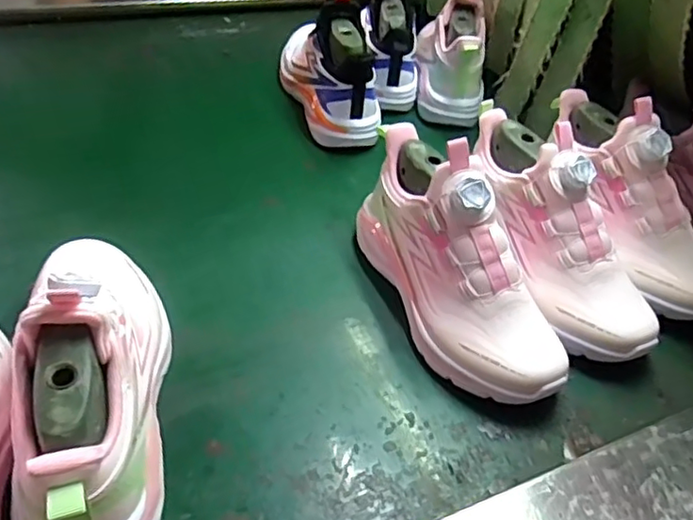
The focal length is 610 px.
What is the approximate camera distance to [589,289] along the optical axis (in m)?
0.510

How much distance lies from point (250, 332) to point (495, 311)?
201 mm

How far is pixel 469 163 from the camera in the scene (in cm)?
48.2

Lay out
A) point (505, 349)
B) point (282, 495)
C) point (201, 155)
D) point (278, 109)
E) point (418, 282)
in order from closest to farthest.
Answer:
point (282, 495) → point (505, 349) → point (418, 282) → point (201, 155) → point (278, 109)

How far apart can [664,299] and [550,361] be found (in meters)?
0.160

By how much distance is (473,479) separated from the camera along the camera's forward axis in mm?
429

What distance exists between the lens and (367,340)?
0.516 meters

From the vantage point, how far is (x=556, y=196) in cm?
51.7

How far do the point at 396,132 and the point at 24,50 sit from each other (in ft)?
1.696

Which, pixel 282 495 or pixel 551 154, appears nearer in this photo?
pixel 282 495

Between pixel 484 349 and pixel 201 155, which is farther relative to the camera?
pixel 201 155

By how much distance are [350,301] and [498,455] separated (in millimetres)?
183

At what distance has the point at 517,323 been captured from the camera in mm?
474

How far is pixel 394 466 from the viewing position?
0.429m

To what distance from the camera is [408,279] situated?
0.523m

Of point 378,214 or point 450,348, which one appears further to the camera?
point 378,214

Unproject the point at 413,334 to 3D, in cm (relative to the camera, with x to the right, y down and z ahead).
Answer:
(5.8, 6.4, 51.6)

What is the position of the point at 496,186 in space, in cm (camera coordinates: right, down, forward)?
(14.0, -6.9, 56.0)

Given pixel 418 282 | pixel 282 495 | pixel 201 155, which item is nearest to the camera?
pixel 282 495

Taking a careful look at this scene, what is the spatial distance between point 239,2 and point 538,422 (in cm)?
80.0

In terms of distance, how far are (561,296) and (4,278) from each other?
0.465 m

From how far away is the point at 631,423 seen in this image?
0.480 meters

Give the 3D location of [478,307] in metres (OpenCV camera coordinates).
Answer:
(0.105, 0.038, 0.475)
